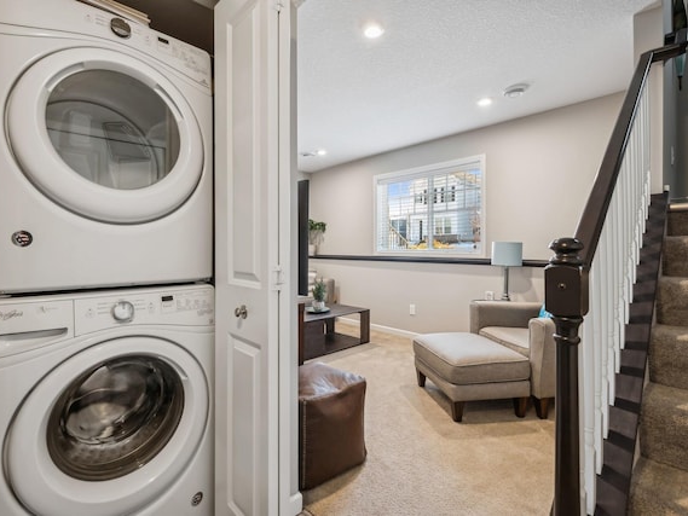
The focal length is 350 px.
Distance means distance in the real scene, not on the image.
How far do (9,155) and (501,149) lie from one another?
3.67 m

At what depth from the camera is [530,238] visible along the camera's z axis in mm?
3355

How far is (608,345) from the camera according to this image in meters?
1.12

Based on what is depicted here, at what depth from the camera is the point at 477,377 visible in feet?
7.25

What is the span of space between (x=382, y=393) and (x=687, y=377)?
5.74 feet

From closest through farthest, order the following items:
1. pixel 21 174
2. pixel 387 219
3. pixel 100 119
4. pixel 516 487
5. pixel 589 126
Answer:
pixel 21 174 → pixel 100 119 → pixel 516 487 → pixel 589 126 → pixel 387 219

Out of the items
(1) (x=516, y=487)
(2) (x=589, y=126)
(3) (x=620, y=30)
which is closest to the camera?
(1) (x=516, y=487)

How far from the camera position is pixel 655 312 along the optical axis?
61.6 inches

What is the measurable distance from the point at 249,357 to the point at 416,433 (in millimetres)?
1396

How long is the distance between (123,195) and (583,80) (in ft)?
10.2

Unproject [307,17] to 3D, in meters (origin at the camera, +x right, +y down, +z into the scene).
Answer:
(-0.20, -1.31, 1.90)

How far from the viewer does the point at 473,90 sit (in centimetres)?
278

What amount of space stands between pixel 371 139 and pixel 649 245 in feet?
9.37

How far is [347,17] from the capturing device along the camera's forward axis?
1.91 m

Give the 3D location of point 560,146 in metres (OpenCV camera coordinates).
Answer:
(1.91, -0.98, 3.16)

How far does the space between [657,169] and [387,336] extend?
9.81 feet

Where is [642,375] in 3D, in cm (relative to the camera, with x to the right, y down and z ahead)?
(104, 41, 126)

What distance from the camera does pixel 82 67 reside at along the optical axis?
3.50 ft

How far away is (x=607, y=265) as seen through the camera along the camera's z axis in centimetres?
106

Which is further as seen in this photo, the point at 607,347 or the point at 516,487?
the point at 516,487

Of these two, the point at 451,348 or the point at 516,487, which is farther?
the point at 451,348

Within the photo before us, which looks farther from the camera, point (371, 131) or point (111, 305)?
point (371, 131)

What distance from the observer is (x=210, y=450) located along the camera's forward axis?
1.33 meters
